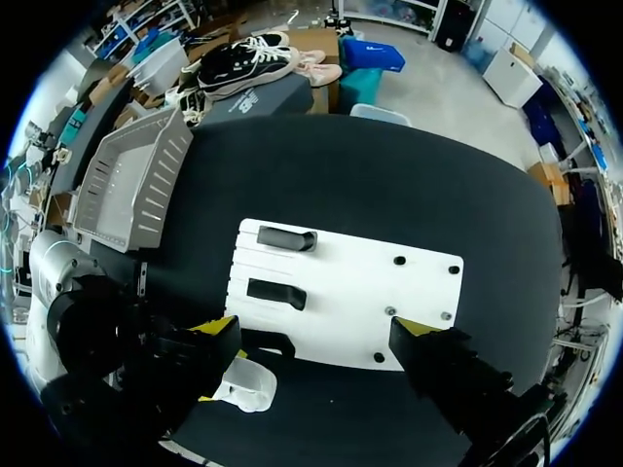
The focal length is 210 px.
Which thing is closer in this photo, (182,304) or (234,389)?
(234,389)

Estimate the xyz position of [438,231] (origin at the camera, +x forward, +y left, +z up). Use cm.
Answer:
(24.0, -16.4, 1.8)

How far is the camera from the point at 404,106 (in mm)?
1096

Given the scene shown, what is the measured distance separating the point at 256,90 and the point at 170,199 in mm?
399

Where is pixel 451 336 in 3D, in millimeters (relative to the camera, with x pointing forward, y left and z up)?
(72, -61, -42)

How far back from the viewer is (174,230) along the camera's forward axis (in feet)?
0.883

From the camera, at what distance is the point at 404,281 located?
0.227 m

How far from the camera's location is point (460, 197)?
0.799 ft

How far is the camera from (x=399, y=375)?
0.712ft

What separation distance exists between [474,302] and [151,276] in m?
0.507

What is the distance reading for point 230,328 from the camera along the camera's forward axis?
0.090 m

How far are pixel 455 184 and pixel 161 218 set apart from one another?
1.518ft

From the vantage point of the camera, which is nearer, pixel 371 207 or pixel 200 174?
pixel 371 207

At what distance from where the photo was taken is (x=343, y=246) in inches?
9.38

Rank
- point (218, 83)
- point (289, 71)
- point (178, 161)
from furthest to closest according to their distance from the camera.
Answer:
point (289, 71) → point (218, 83) → point (178, 161)

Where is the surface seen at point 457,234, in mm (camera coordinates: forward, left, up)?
(237, -196, 13)

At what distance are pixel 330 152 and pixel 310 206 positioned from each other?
86 mm

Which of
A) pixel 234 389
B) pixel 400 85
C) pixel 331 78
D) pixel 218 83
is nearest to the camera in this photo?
pixel 234 389

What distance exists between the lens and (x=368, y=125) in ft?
0.883

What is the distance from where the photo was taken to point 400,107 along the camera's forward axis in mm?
1095

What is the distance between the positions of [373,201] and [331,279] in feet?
0.366

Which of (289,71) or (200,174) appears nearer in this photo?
(200,174)

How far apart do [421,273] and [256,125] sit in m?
0.326
